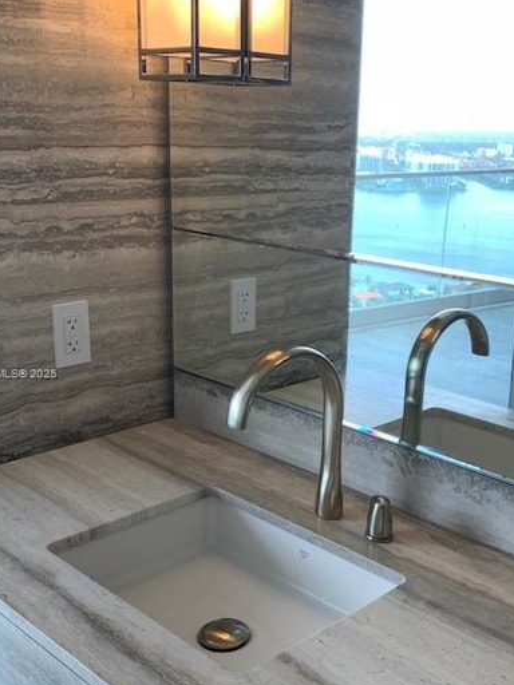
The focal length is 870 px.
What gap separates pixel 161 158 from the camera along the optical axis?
178 cm

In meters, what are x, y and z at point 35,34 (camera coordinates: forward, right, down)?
(1.55, -0.38, -0.53)

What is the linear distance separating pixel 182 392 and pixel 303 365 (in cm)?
32

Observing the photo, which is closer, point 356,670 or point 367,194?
point 356,670

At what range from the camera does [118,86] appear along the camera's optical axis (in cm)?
168

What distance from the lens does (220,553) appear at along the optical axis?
5.08 ft

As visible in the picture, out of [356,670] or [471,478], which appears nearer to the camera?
[356,670]

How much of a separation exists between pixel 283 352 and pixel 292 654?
427 millimetres

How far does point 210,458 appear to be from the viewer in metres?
1.67

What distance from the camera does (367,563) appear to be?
49.7 inches

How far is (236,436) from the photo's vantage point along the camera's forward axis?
1.74 m

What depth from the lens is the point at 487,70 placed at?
56.2 inches

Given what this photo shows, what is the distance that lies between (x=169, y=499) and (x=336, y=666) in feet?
1.81

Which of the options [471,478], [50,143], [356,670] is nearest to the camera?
[356,670]

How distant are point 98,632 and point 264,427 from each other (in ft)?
2.10

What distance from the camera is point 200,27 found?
147cm

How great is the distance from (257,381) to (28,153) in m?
0.67

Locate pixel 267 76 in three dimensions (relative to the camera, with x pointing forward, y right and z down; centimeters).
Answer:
(156, 2, -47)

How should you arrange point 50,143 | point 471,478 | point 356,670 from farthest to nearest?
1. point 50,143
2. point 471,478
3. point 356,670

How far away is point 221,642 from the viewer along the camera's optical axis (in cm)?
130

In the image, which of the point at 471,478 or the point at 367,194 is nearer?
the point at 471,478

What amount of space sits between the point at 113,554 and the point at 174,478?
20 centimetres

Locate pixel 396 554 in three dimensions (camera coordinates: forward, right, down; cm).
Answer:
(128, 21, 32)
